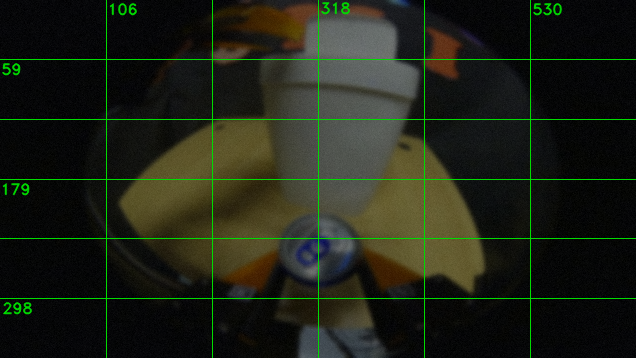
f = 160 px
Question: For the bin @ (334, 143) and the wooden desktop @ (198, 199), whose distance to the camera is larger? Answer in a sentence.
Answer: When the bin @ (334, 143) and the wooden desktop @ (198, 199) are compared by camera distance, the farther is the wooden desktop.

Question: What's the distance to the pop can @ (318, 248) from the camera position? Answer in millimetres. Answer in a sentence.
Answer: Looking through the camera, the pop can @ (318, 248) is about 108 mm away.

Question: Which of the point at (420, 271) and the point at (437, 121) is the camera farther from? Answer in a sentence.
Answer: Between the point at (420, 271) and the point at (437, 121), the more distant from the lens is the point at (437, 121).

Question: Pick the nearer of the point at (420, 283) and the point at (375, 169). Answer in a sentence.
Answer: Between the point at (420, 283) and the point at (375, 169), the one that comes first in depth is the point at (420, 283).

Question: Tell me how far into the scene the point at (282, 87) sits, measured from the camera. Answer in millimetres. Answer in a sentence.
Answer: The point at (282, 87) appears at a camera distance of 132 mm.

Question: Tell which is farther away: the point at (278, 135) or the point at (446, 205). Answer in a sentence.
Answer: Ranking the point at (278, 135) and the point at (446, 205) by depth, the farther comes out as the point at (446, 205).

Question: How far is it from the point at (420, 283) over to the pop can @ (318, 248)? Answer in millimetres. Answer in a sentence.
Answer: From the point at (420, 283) to the pop can @ (318, 248) it is 77 mm.

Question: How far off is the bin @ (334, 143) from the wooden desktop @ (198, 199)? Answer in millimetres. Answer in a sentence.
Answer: The segment joining the wooden desktop @ (198, 199) and the bin @ (334, 143) has a length of 302 mm.

